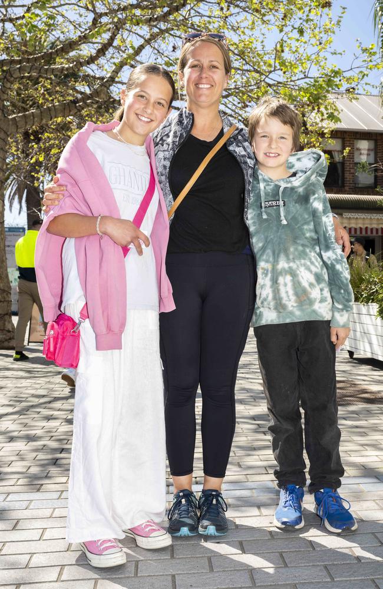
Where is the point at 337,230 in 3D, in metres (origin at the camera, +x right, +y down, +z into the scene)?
(0.78, -0.34, 3.22)

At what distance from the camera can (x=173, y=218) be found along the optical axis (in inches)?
121

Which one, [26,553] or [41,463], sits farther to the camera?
[41,463]

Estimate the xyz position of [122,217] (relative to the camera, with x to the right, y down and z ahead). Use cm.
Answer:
(-33, -37, 286)

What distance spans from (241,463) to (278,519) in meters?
1.24

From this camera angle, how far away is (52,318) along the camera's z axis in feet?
9.34

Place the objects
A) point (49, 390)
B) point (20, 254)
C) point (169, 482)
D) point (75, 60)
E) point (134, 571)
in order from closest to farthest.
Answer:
point (134, 571) < point (169, 482) < point (49, 390) < point (20, 254) < point (75, 60)

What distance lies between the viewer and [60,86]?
12.3 m

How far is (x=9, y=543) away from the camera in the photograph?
2.95m

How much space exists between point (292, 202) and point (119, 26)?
8.54m

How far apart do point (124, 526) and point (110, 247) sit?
136 centimetres

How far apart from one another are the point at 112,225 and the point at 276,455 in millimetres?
1536

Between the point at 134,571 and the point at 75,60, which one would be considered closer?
the point at 134,571

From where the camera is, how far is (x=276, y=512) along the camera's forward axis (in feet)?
10.3

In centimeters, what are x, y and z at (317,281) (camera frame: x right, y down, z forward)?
(65, -7, 313)

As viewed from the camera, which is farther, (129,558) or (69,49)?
(69,49)

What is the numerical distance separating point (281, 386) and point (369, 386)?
465 centimetres

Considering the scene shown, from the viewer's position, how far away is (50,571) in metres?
2.65

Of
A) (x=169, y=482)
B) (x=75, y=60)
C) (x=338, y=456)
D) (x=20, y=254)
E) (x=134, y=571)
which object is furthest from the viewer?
(x=75, y=60)

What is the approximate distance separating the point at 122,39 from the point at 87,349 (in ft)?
30.8

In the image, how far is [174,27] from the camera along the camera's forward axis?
34.8 feet

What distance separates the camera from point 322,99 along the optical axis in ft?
34.6

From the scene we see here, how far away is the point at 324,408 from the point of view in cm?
317
